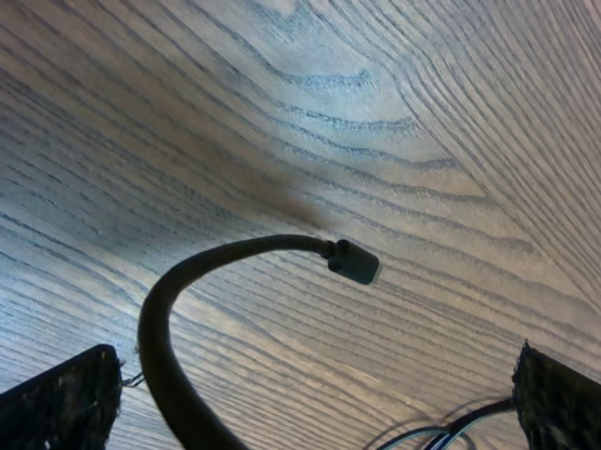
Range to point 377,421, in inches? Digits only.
10.0

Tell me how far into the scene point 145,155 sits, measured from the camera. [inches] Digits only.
6.2

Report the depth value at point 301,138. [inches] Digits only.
6.7

